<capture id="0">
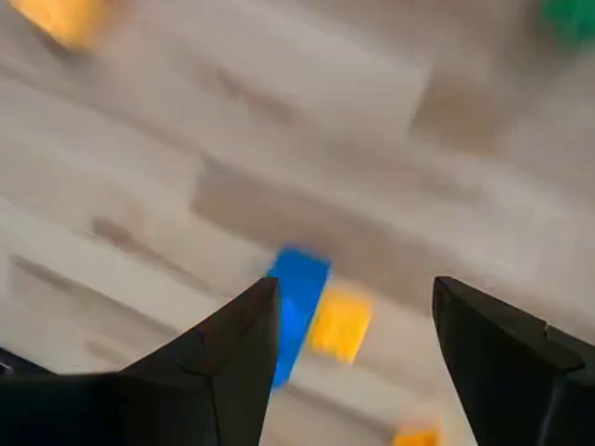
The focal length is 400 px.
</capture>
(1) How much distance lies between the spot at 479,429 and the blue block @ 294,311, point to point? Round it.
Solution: 13 cm
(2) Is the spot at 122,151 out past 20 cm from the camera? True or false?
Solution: true
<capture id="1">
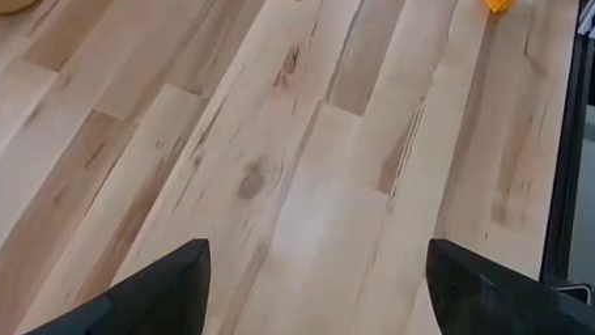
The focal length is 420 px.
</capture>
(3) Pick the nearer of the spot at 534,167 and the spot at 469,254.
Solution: the spot at 469,254
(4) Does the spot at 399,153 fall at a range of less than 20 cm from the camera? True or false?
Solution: false
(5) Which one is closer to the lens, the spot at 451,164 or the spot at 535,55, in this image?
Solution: the spot at 451,164
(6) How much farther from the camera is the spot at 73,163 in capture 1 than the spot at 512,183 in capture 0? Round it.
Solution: 13 cm
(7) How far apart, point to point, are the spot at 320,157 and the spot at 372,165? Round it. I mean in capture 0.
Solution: 3 cm
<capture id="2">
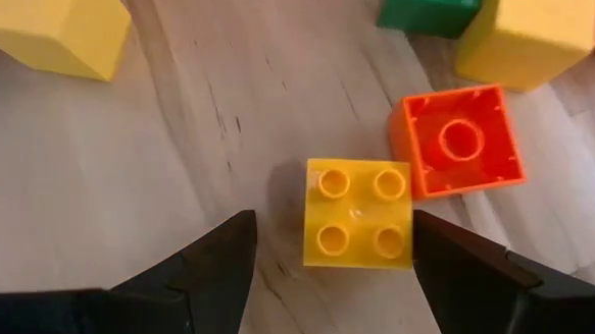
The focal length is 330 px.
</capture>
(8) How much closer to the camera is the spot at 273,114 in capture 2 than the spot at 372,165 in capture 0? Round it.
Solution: 10 cm
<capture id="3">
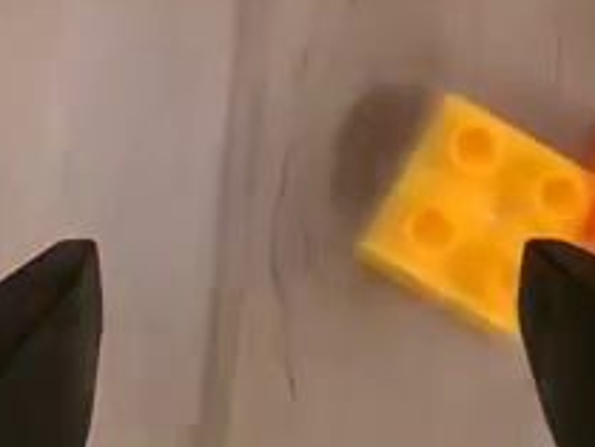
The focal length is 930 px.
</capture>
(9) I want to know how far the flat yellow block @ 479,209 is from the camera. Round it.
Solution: 16 cm
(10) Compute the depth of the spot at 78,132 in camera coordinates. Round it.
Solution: 18 cm
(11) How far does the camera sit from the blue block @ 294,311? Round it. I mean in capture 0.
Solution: 20 cm
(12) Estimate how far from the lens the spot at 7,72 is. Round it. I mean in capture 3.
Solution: 18 cm
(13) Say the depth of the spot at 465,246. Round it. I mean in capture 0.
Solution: 23 cm
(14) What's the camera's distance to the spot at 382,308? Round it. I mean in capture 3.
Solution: 18 cm
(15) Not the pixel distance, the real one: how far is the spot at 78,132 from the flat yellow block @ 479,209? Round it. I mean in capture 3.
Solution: 8 cm
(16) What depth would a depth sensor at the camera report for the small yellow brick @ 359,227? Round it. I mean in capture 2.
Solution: 10 cm
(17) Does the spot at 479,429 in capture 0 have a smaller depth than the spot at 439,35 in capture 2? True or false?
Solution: true
